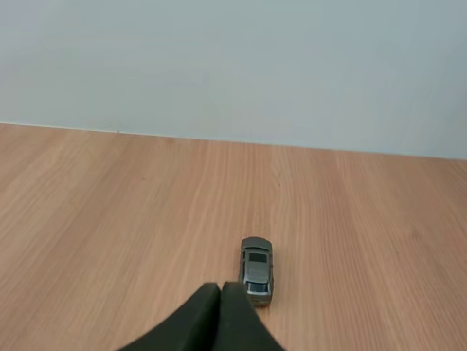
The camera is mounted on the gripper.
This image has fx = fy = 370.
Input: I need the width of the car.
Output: approximately 1.0 inches
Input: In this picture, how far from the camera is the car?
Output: approximately 11.6 inches
